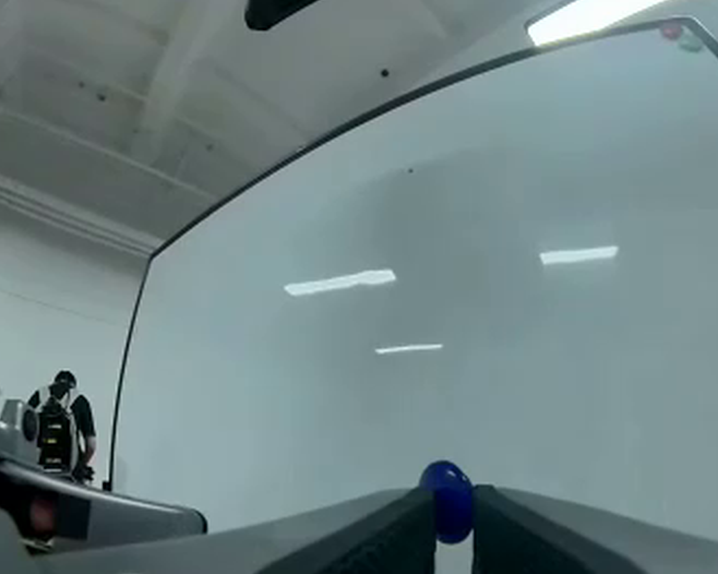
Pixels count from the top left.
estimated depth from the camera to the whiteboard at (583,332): 7.7in
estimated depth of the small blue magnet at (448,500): 3.9in
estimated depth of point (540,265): 9.3in
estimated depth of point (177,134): 119.4in
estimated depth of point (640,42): 10.0in
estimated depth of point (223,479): 14.8in
